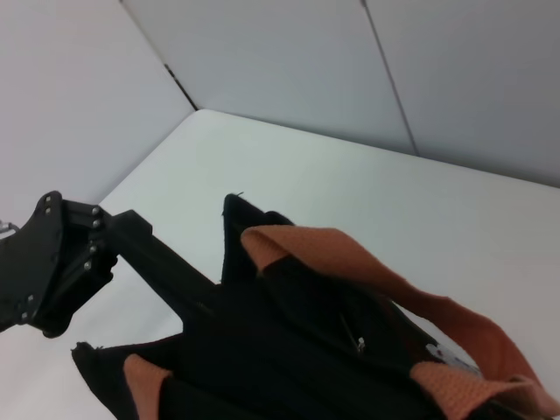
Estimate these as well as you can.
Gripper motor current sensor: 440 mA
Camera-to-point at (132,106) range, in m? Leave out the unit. 0.842
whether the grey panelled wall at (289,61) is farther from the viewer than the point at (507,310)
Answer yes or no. Yes.
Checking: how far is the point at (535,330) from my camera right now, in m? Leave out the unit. 0.390
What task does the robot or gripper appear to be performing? It appears to be handling a dark cloth item on a white surface.
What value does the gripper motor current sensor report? The gripper motor current sensor reports 440 mA.
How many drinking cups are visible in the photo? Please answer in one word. Zero
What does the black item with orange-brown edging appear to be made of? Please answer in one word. Fabric
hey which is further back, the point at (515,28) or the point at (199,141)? point at (199,141)
